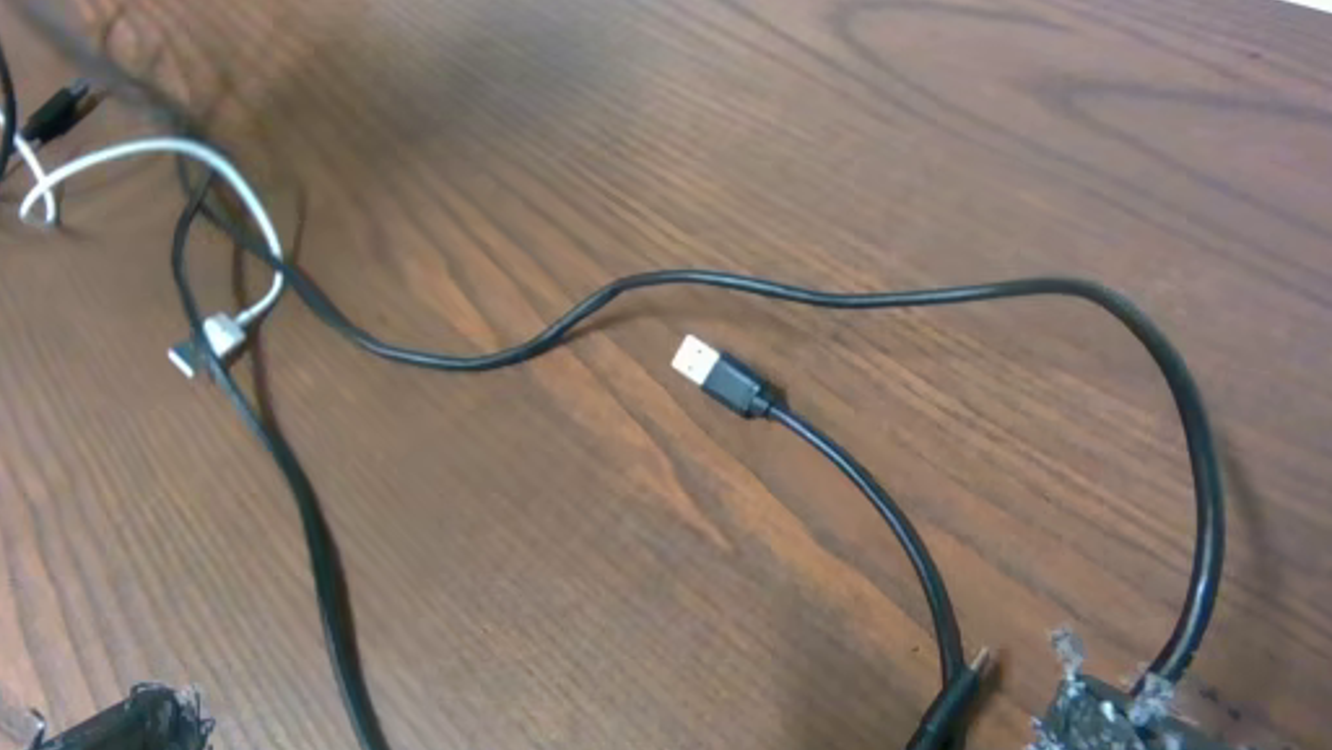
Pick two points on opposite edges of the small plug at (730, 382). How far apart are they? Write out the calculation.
Real span ~ 3.6 cm
Opposite edges: (679, 348), (770, 409)
Span in pixels = sqrt((770 - 679)**2 + (409 - 348)**2) = 110 px
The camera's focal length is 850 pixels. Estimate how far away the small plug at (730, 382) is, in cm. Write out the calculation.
Distance = focal length * real span / span in pixels = 850 * 3.6 / 110 = 27.8 cm
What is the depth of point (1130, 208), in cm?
29.9
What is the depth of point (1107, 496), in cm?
23.9
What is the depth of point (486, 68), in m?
0.408
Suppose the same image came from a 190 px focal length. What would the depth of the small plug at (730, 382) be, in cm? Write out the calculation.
Distance = focal length * real span / span in pixels = 190 * 3.6 / 110 = 6.2 cm
